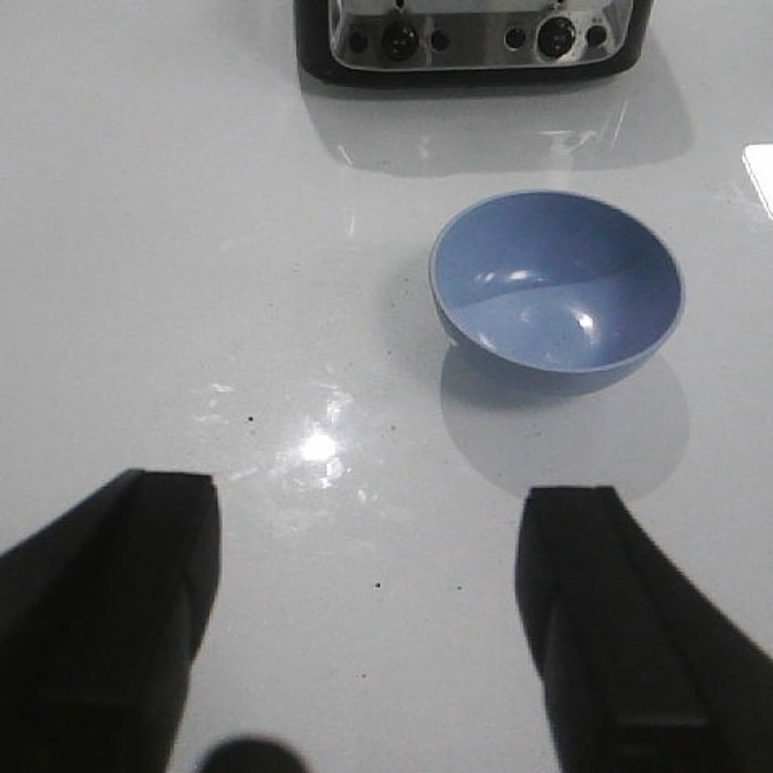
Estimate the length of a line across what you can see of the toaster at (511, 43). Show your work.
Real size ≈ 25.9 cm
Edges: (297, 43), (641, 43)
Size in the image = 641 − 297 = 344 px
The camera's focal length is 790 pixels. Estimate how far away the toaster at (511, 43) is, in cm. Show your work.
Depth = focal length × real size ÷ size in the image = 790 × 25.9 ÷ 344 = 59.5 cm
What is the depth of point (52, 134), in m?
0.595
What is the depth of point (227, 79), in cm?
63.8
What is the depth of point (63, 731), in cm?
7.7
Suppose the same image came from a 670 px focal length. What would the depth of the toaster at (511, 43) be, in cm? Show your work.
Depth = focal length × real size ÷ size in the image = 670 × 25.9 ÷ 344 = 50.4 cm
